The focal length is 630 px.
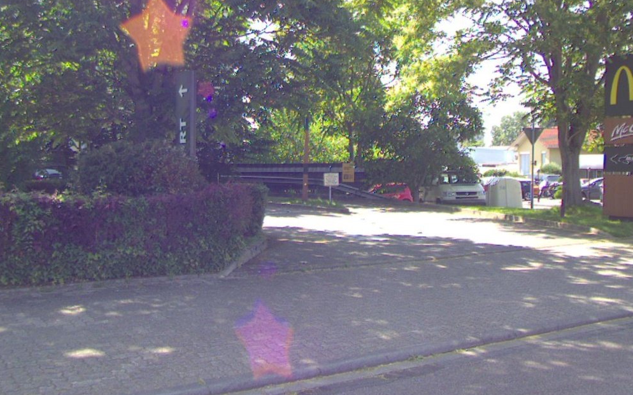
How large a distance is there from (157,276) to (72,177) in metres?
1.91

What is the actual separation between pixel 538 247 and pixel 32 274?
9411 mm

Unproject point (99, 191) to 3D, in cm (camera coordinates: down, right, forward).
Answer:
(-7, -277, 770)

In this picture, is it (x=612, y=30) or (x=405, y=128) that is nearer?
(x=612, y=30)

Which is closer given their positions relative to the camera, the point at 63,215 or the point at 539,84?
the point at 63,215

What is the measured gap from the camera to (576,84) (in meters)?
18.3

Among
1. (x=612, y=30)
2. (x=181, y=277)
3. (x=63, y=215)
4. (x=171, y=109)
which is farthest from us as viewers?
(x=612, y=30)

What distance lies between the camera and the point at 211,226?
331 inches

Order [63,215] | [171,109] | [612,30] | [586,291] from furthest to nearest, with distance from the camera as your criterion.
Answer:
[612,30] → [171,109] → [586,291] → [63,215]

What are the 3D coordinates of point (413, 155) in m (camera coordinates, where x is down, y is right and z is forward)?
(-1.67, 3.87, 26.21)

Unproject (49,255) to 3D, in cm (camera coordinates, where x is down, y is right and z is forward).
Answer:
(66, -312, 702)

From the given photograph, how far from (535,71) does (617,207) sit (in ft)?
18.5

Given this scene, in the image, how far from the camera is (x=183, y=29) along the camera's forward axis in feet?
36.5

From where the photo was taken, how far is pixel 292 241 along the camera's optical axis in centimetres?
1205

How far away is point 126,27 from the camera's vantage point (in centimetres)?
1220

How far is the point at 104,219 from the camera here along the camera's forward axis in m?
7.48

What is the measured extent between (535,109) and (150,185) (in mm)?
14068

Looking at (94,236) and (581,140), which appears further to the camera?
(581,140)

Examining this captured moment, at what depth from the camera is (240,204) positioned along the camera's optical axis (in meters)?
9.57

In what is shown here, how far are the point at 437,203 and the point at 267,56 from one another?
1504 centimetres

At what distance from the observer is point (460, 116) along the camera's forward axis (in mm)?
27778

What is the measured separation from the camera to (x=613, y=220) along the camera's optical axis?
650 inches

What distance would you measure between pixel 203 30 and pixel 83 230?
511 cm
